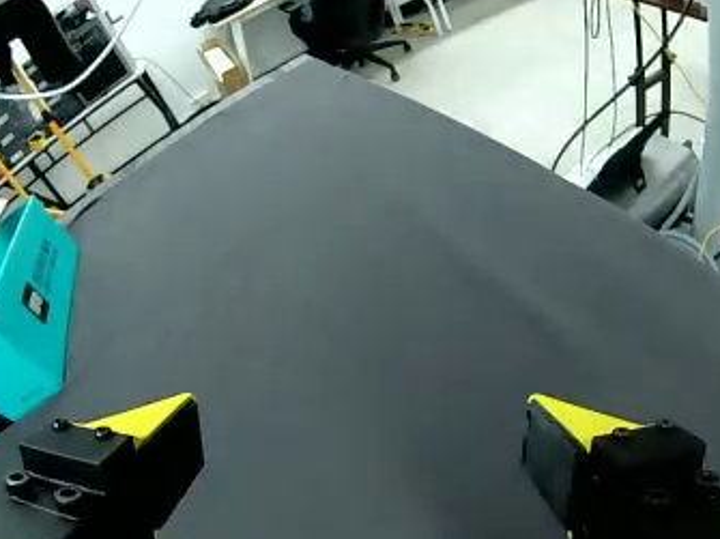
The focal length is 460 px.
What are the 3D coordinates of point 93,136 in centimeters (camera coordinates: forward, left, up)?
(292.1, 203.7, 97.4)

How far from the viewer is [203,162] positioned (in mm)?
851

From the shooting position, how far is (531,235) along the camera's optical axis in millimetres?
426

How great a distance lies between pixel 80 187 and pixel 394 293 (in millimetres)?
3558

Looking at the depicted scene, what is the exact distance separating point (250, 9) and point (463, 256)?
252.7 centimetres

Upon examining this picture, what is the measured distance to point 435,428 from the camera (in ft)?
1.108

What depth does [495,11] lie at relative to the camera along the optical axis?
2.864 metres

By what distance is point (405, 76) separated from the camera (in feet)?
8.383

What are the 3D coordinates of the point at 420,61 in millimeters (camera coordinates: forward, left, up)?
(2641, -382, 1313)

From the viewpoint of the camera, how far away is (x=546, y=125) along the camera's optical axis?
176.3 centimetres

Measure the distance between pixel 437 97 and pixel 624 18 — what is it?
145.3cm

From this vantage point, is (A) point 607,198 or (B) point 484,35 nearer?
(A) point 607,198

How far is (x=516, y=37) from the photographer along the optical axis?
244.5 cm

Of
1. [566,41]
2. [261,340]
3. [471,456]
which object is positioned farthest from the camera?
[566,41]

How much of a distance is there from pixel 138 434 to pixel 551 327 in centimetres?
34.1

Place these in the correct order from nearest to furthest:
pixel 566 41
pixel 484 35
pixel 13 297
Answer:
pixel 13 297 < pixel 566 41 < pixel 484 35

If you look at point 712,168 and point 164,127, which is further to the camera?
point 164,127

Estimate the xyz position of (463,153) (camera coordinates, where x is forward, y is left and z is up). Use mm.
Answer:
(554, -131, 146)

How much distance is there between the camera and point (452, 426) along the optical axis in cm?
33.4

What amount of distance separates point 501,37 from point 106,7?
2.658 m

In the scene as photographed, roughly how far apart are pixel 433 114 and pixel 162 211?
0.504 meters

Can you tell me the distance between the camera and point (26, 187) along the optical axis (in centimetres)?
284.1
